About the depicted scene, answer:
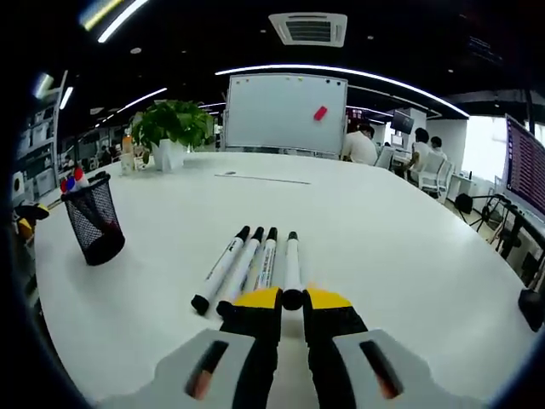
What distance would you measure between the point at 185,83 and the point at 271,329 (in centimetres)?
560.7

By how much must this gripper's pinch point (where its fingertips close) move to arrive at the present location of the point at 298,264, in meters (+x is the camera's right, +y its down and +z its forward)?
(0.000, -0.005, 0.029)

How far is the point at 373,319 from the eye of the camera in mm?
119

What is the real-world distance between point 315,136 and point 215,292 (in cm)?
127.9

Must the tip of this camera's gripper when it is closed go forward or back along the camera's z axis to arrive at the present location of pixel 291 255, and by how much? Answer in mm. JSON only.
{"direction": "forward", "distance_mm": 44}

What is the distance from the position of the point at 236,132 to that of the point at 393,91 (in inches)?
201.89

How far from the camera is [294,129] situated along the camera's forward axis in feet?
4.047

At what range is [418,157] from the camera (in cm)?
203.0

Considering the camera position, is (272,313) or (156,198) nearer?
(272,313)

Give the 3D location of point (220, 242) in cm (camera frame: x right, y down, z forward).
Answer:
(-8.2, 4.3, 21.4)

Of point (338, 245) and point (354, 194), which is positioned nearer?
point (338, 245)

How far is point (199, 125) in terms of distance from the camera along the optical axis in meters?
0.598

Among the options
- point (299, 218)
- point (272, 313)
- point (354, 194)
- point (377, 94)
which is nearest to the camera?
point (272, 313)

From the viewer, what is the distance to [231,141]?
132.6cm

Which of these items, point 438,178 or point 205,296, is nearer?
point 205,296

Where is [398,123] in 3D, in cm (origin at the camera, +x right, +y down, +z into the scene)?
(209.4, -156.3, 259.3)

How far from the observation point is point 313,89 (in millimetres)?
1082

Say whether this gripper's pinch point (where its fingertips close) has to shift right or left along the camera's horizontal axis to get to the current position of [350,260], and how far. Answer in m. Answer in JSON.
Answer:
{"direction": "right", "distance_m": 0.064}

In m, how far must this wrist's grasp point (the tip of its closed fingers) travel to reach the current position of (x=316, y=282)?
0.043

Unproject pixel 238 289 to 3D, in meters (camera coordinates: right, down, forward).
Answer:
(-0.039, 0.068, 0.136)

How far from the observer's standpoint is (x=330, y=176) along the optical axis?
58.8 cm

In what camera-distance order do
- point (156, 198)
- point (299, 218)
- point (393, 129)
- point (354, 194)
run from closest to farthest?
1. point (299, 218)
2. point (156, 198)
3. point (354, 194)
4. point (393, 129)

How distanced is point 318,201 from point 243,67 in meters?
4.444

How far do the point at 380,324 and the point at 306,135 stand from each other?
1.291 m

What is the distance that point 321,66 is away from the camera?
2970 mm

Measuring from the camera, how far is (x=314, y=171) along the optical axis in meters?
0.639

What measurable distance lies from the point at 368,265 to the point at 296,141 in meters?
1.219
